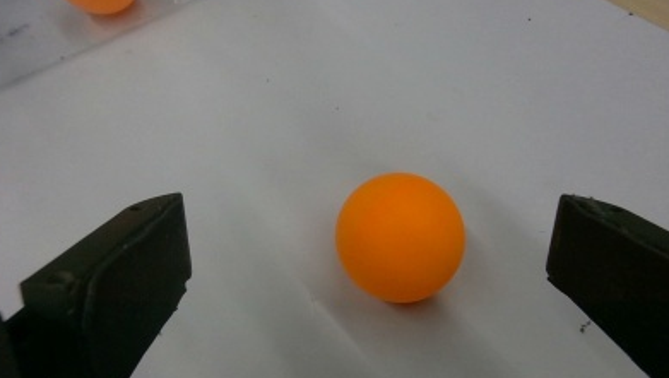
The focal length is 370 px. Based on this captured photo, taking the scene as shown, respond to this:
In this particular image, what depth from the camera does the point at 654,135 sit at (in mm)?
165

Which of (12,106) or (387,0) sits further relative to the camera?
(387,0)

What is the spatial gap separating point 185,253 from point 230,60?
131mm

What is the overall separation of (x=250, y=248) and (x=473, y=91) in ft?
0.409

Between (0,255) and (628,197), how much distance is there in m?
0.241

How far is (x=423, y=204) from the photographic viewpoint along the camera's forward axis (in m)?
0.103

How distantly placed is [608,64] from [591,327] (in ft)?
0.449

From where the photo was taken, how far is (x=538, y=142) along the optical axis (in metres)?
0.162

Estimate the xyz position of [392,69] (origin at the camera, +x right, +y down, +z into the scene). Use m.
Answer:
(0.029, -0.059, 0.181)

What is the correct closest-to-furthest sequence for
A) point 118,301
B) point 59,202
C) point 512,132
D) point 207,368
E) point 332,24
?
point 118,301 < point 207,368 < point 59,202 < point 512,132 < point 332,24

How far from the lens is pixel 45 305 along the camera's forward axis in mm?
48

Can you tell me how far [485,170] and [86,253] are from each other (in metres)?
0.142

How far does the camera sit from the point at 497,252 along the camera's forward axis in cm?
13.8

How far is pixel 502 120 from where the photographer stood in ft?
0.549

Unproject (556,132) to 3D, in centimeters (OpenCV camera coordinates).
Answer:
(10.0, -2.5, 16.5)

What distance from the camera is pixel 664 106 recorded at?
17.4cm

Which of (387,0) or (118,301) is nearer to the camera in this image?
(118,301)

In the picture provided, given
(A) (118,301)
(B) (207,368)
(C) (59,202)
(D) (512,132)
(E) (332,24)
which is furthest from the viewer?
(E) (332,24)

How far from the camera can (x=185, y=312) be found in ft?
0.412

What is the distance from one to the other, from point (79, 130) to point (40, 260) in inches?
2.27

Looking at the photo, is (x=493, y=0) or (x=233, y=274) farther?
(x=493, y=0)

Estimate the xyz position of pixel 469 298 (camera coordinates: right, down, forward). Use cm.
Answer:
(4.7, 3.8, 13.0)

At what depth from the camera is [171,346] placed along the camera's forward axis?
121mm
